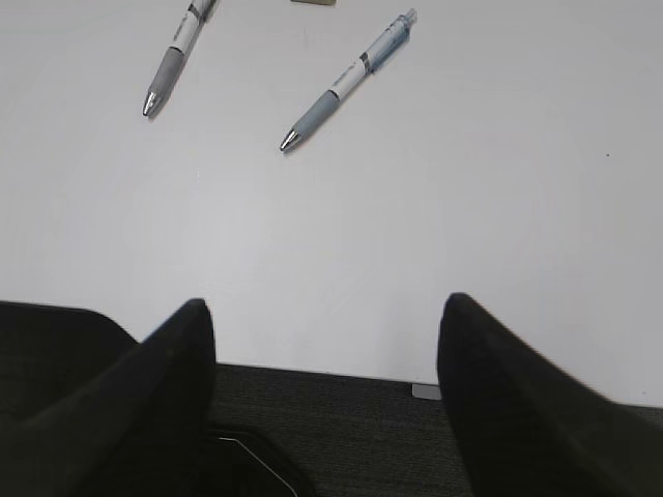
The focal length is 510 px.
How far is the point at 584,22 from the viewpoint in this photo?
1.221ft

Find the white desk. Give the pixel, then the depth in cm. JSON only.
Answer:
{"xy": [414, 207], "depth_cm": 32.8}

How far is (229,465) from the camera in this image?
81.8 centimetres

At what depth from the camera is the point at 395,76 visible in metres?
0.361

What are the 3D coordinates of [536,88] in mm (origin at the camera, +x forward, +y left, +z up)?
(355, -141, 98)

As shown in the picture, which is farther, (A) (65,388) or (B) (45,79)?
(A) (65,388)

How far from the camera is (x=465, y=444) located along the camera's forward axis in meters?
0.105

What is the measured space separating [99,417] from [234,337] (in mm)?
235

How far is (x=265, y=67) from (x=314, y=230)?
0.421ft

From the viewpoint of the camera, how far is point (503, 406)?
0.084 metres

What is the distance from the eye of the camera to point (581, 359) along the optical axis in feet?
0.971

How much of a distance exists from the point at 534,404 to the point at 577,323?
256 millimetres

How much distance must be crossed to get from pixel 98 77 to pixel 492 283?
0.998 feet

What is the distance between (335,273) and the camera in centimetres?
31.5

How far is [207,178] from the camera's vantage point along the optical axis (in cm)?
33.7

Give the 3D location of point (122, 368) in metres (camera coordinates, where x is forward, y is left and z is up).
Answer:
(0.087, 0.036, -0.024)

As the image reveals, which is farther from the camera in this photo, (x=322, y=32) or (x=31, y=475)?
(x=322, y=32)

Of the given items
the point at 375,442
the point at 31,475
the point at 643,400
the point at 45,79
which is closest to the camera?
the point at 31,475
